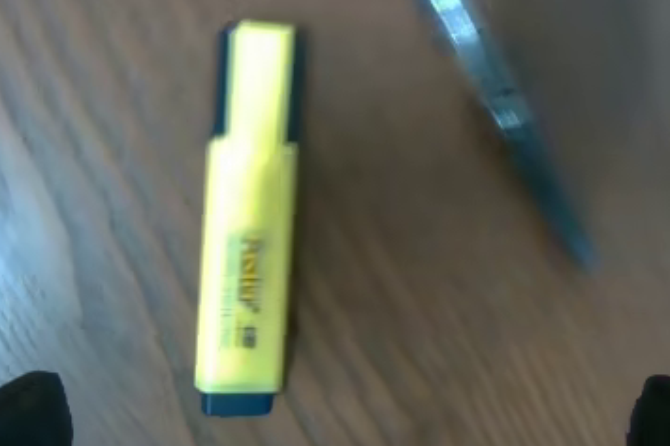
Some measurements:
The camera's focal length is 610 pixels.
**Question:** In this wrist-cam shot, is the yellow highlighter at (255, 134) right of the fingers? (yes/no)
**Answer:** no

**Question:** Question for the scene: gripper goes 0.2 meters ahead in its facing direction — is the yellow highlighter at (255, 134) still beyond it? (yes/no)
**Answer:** no

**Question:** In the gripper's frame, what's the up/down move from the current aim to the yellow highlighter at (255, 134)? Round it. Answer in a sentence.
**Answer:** Moving 0.01 meters up aligns it.

